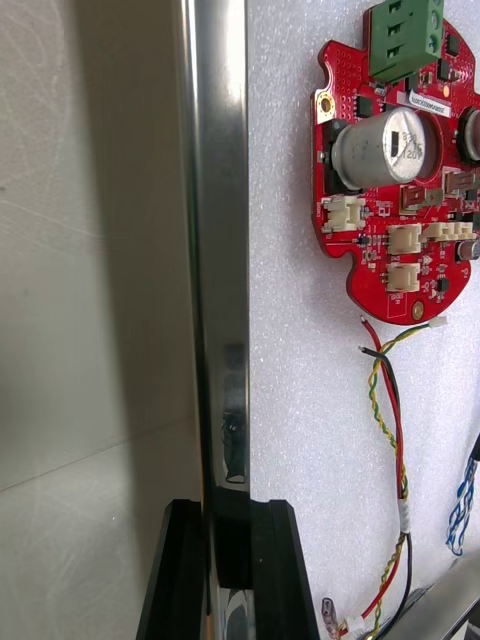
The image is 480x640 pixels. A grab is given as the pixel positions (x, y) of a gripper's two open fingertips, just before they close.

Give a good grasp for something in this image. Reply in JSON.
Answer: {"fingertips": [[321, 5], [390, 287]]}

